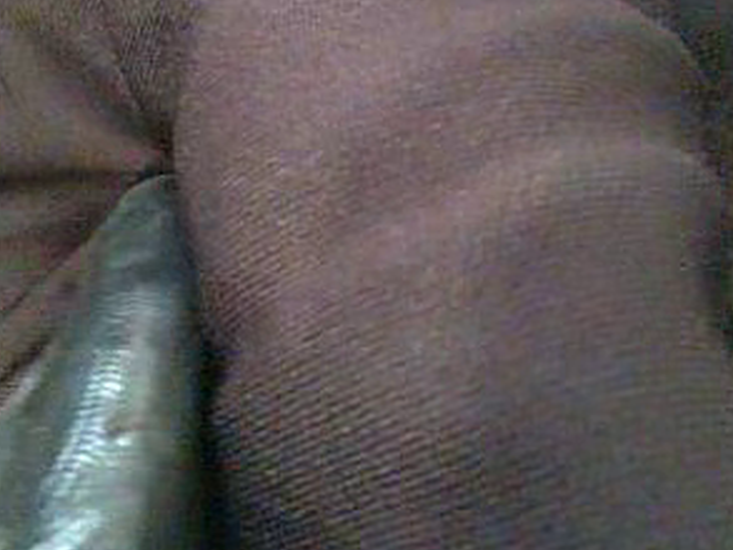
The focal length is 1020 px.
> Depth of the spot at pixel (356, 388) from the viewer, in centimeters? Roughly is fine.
Approx. 6 cm.
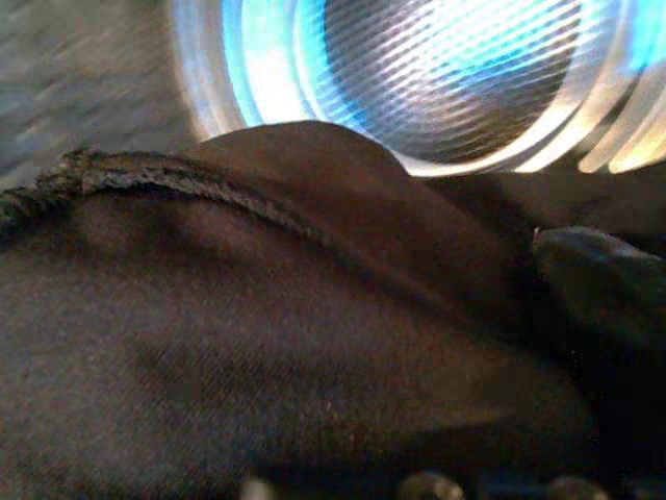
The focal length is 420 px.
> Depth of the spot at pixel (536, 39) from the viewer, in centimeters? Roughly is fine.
Approx. 39 cm.
